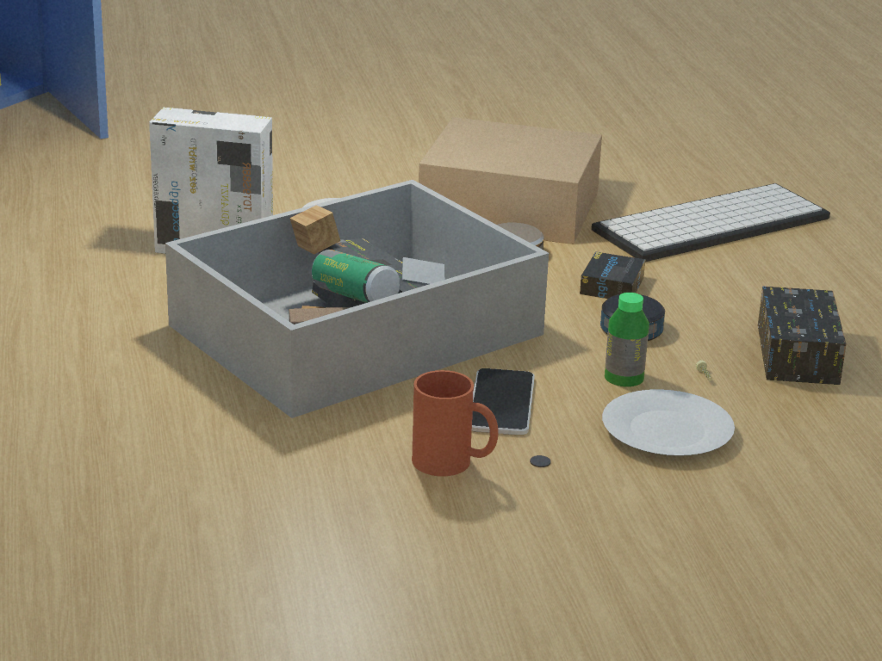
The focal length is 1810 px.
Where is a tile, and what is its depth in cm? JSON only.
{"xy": [422, 271], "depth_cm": 237.3}
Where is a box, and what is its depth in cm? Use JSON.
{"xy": [208, 171], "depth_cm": 253.3}
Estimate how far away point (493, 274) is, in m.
2.31
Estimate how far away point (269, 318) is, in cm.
217.6
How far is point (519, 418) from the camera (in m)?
2.19
